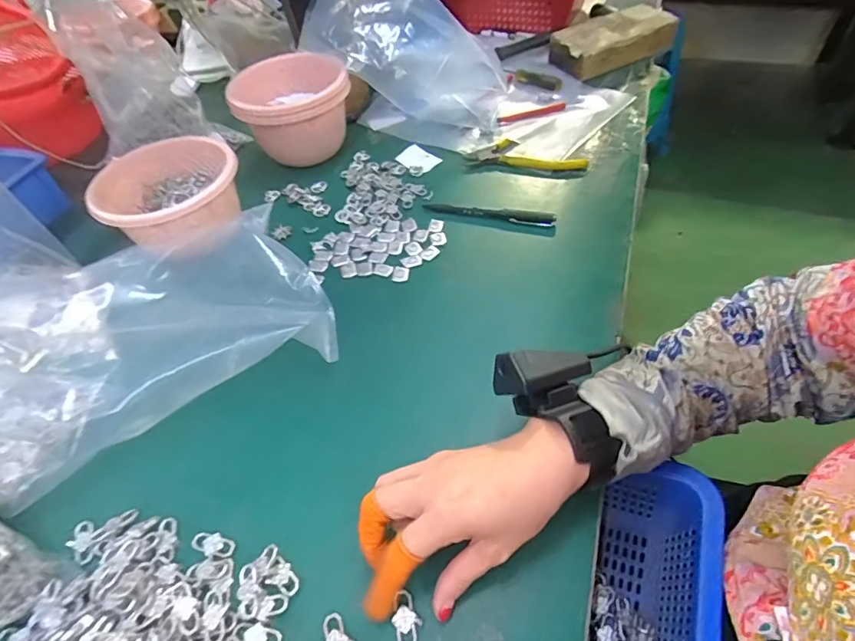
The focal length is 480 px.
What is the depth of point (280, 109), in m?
0.57
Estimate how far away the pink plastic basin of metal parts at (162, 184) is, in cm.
52.5
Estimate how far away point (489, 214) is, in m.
0.54
